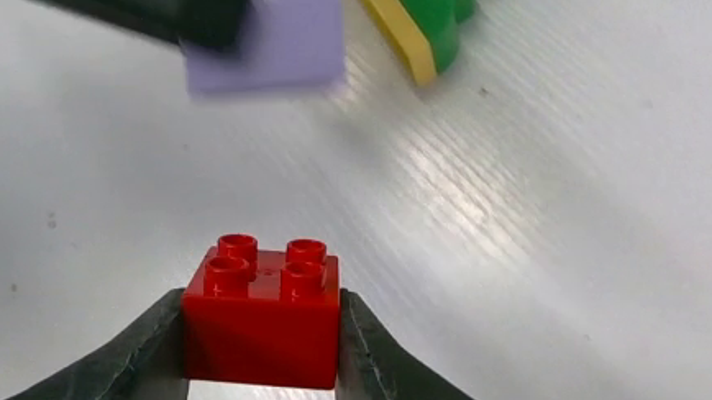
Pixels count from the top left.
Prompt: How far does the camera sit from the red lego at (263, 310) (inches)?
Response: The red lego at (263, 310) sits 5.1 inches from the camera.

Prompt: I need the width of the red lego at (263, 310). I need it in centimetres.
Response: To grasp the red lego at (263, 310), the gripper must open about 3.2 centimetres.

